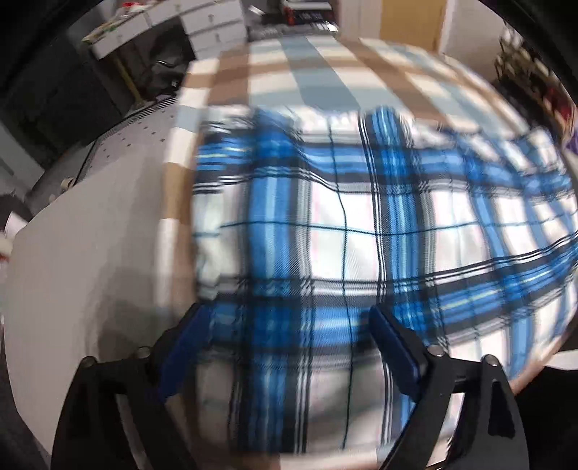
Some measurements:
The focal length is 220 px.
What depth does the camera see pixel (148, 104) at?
It's about 110.7cm away.
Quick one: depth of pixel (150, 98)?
About 108.7cm from the camera.
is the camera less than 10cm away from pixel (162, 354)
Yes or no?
yes
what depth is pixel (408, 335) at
Looks like 7.9cm.
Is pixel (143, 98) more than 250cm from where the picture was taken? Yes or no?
no
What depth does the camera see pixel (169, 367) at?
Its depth is about 6.3cm.
